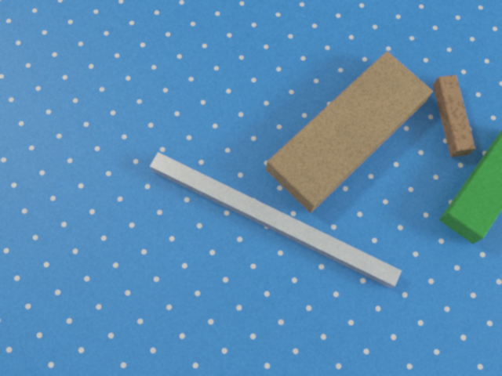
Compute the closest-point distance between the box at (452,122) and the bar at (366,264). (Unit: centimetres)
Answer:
10.0
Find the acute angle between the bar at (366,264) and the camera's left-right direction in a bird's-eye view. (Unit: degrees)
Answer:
27
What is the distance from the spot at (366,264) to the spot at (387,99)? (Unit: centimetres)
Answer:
12.4
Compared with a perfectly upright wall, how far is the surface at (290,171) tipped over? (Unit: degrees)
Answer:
90
